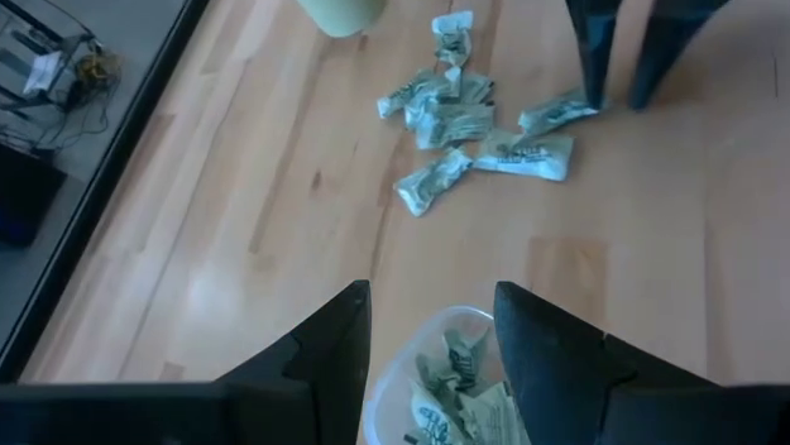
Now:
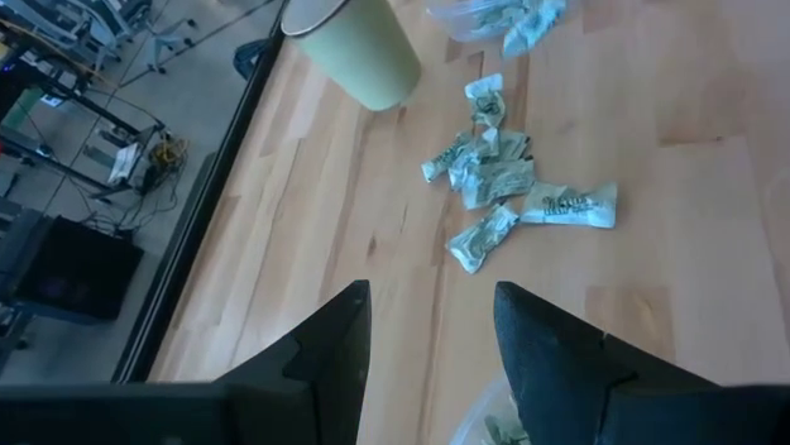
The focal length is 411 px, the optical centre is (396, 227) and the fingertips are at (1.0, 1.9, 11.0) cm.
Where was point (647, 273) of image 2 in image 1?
[589, 229]
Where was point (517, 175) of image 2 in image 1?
[475, 119]
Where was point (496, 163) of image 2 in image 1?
[455, 105]
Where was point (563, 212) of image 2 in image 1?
[516, 161]
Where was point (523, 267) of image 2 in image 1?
[471, 214]
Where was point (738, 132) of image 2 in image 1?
[704, 92]
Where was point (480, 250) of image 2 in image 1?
[429, 194]
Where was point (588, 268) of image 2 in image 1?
[534, 220]
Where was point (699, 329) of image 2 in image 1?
[629, 283]
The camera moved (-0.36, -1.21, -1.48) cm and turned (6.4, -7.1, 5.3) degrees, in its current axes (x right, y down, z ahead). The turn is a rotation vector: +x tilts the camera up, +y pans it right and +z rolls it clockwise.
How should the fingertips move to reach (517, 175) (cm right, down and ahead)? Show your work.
Match in image 1: (475, 119)
Lens distortion: small
Without the rotation = (475, 119) rotated by (-6.4, 7.1, -5.3) degrees = (518, 155)
Parallax in y = 155 − 175 = -20 px
Pixels from centre = 155 − 227 = -72 px
Depth = (focal length × move down − pixels from centre × move ahead) ÷ parallax = (411 × (-1.21) − (-72) × (-1.48)) ÷ (-20) = (-497.31 − 106.56) ÷ (-20) = -603.87 ÷ (-20) = 30.2 cm
Right of the camera = (x − centre x) × depth ÷ focal length = (517 − 396) × 30.2 ÷ 411 = 8.9 cm
Down from the camera = (y − centre y) × depth ÷ focal length = (175 − 227) × 30.2 ÷ 411 = -3.8 cm
From the fingertips = (right, down, depth) − fingertips = (8.9, -3.8, 30.2) − (1.0, 1.9, 11.0) = (7.9, -5.7, 19.2) cm
Is that point where the fingertips would close? no
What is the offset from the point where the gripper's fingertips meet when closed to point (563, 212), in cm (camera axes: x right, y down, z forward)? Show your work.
Match in image 1: (516, 161)
Lens distortion: small
Without the rotation = (516, 161) rotated by (-6.4, 7.1, -5.3) degrees = (567, 192)
Parallax in y = 192 − 212 = -20 px
Pixels from centre = 192 − 227 = -35 px
Depth = (focal length × move down − pixels from centre × move ahead) ÷ parallax = (411 × (-1.21) − (-35) × (-1.48)) ÷ (-20) = (-497.31 − 51.8) ÷ (-20) = -549.11 ÷ (-20) = 27.5 cm
Right of the camera = (x − centre x) × depth ÷ focal length = (563 − 396) × 27.5 ÷ 411 = 11.2 cm
Down from the camera = (y − centre y) × depth ÷ focal length = (212 − 227) × 27.5 ÷ 411 = -1.0 cm
From the fingertips = (right, down, depth) − fingertips = (11.2, -1.0, 27.5) − (1.0, 1.9, 11.0) = (10.2, -2.9, 16.5) cm
Is that point where the fingertips would close? no
